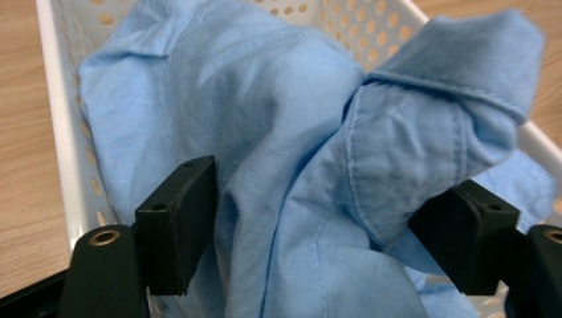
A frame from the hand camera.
Prompt: Give an estimate of the distance between the basket wall at (58,133) and the spot at pixel (350,139). In inches, please. Just the number.
Response: 4.3

Prompt: For this photo, is the spot at pixel (98,44) or the spot at pixel (70,133) closer to the camera?
Response: spot at pixel (70,133)

Prompt: Is the spot at pixel (240,190) or the basket wall at (58,133) the nearer one?
Response: spot at pixel (240,190)

Prompt: What's the distance from my viewpoint to the spot at pixel (350,139) (inches)? Just the number.
Response: 2.7

Prompt: Give the depth of the spot at pixel (15,70) relative to the camera. In inches, please. Just the number.
Response: 8.7

Prompt: How far is the spot at pixel (56,265) from me, looking through this camera (inches)? Just the number.
Response: 6.3

Prompt: Measure the straight-line distance from the spot at pixel (15,70) to the spot at pixel (240,190). In inches, please. Just the number.
Response: 10.2

Prompt: distance camera the spot at pixel (451,88)
In inches, please. Just the number.
Response: 2.4

